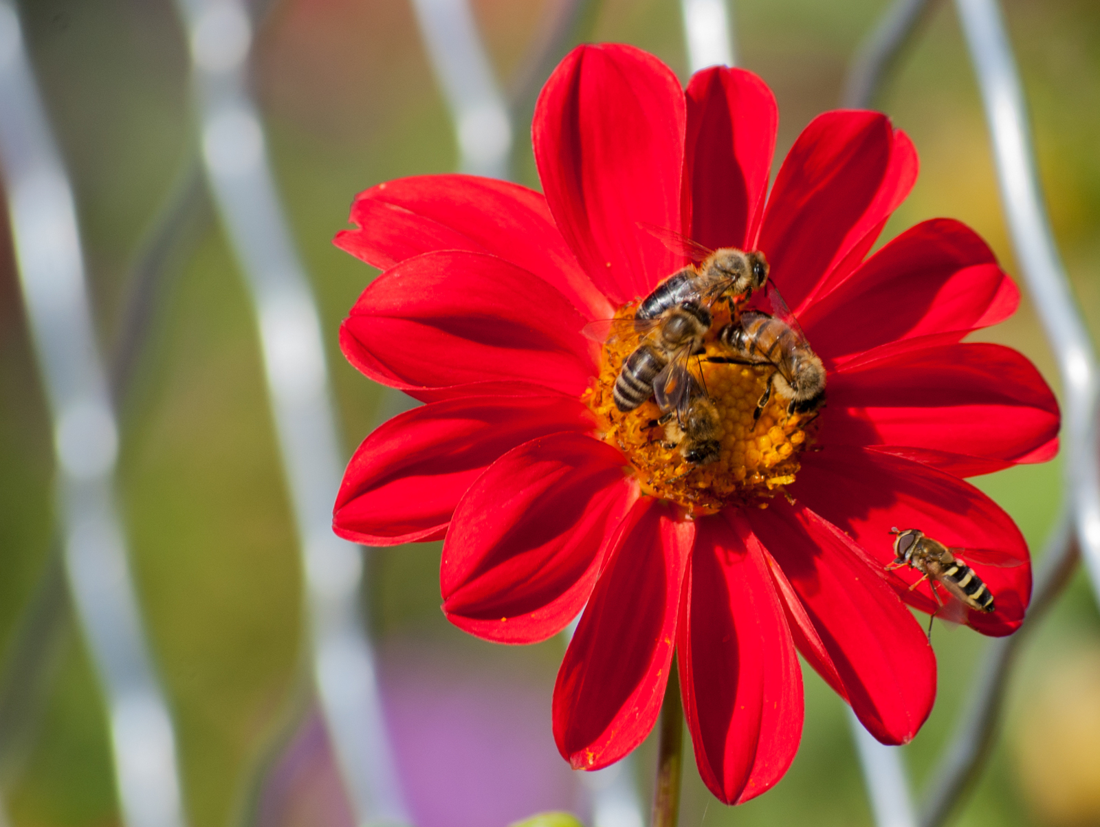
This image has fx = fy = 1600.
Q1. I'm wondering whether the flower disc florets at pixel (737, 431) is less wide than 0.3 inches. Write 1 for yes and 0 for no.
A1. 0

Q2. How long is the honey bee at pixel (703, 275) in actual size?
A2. About 0.5 inches

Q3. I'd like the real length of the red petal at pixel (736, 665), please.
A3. About 1.0 inches

